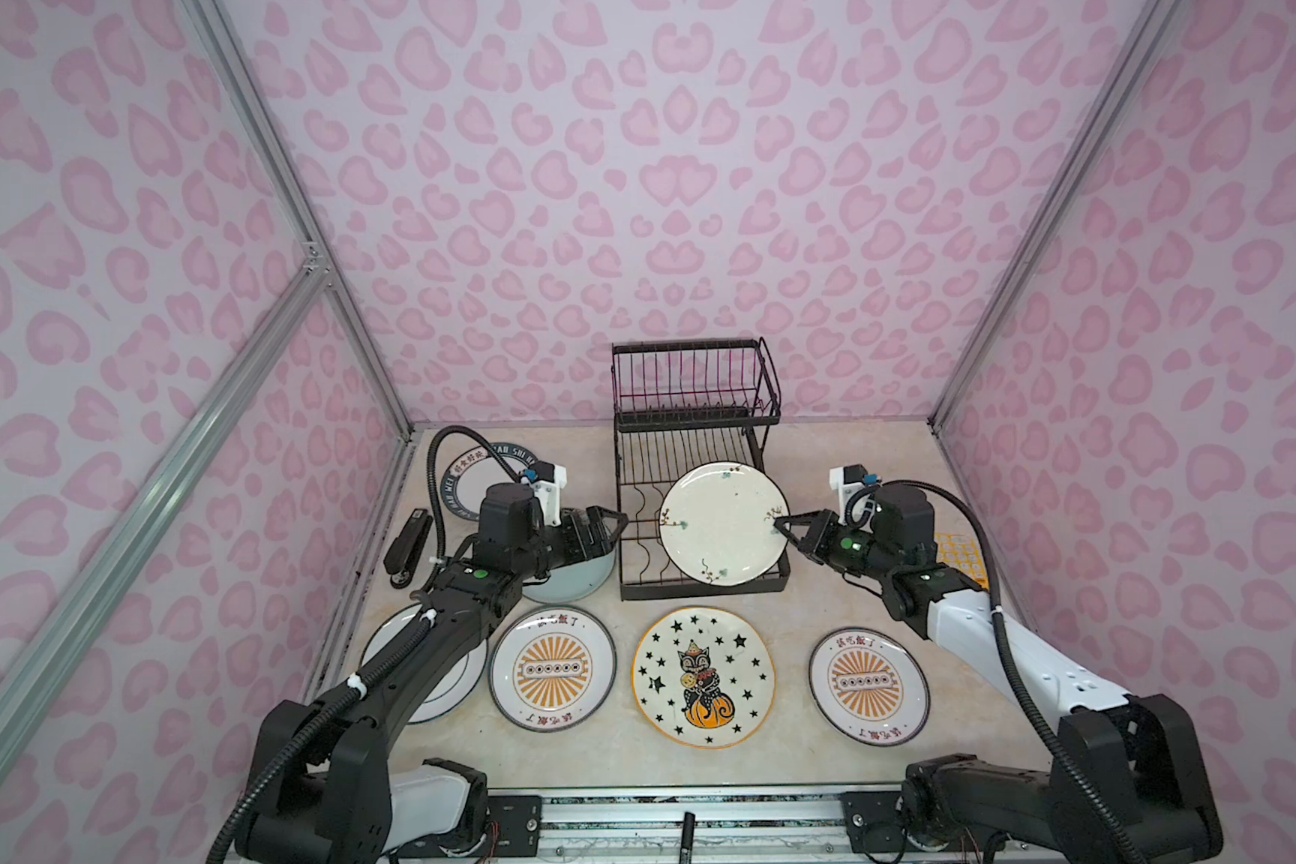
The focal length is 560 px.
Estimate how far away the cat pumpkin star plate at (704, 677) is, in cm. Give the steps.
Edge pixels: (632, 665), (776, 689)
True size ≈ 22.1 cm
Size in the image = √((776 - 632)² + (689 - 665)²) = 146 px
Distance from the camera = focal length × true size / size in the image = 560 × 22.1 / 146 = 84.8 cm
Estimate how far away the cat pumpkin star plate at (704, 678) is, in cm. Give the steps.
Edge pixels: (692, 749), (715, 606)
True size ≈ 21.8 cm
Size in the image = √((715 - 692)² + (749 - 606)²) = 145 px
Distance from the camera = focal length × true size / size in the image = 560 × 21.8 / 145 = 84.2 cm
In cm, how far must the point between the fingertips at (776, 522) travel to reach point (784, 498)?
3.9
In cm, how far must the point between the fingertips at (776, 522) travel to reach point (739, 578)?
10.4
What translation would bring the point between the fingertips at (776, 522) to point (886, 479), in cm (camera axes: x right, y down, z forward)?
13.4, -6.5, -7.2
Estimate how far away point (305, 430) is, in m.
0.947
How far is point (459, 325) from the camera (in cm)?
107.5
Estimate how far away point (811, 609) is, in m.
0.954
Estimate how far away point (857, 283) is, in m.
1.016
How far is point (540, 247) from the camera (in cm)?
96.7
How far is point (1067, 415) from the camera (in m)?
0.912
